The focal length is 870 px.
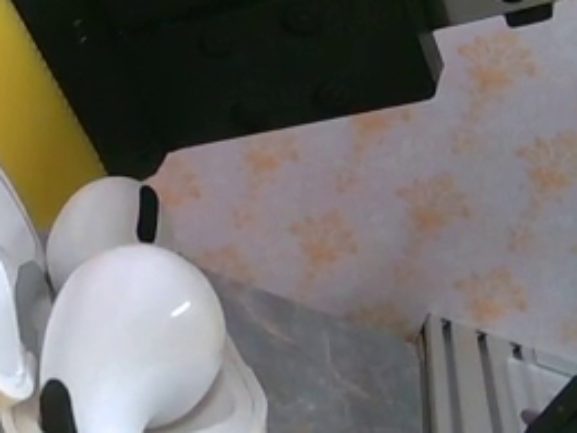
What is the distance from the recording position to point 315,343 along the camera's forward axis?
2.204 ft

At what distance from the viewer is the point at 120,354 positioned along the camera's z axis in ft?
0.216

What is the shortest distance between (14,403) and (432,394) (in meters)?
0.625

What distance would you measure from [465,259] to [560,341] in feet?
0.343

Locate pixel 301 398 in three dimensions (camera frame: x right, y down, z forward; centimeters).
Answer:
(0.7, 12.2, 60.2)

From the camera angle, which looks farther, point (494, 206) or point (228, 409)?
point (494, 206)

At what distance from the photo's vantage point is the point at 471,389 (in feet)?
2.250

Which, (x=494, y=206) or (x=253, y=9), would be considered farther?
(x=494, y=206)

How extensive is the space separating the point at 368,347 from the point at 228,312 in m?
0.111

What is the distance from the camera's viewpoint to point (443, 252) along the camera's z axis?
74.6 centimetres

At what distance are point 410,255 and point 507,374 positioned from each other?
0.117 meters

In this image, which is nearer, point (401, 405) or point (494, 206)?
point (401, 405)

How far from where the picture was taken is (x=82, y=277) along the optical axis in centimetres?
6.9

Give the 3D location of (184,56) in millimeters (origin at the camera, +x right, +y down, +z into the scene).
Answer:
(-18, -28, 150)

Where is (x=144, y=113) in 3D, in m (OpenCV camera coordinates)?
(-0.027, -0.019, 0.159)

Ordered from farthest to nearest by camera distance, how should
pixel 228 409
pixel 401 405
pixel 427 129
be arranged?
pixel 427 129
pixel 401 405
pixel 228 409

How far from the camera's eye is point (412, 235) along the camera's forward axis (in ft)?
2.437

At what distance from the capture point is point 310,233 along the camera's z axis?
2.463ft

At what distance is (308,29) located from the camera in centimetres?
14.1

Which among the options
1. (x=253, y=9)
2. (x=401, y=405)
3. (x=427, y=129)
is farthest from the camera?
(x=427, y=129)

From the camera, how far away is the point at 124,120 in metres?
0.152

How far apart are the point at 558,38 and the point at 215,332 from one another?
2.126ft
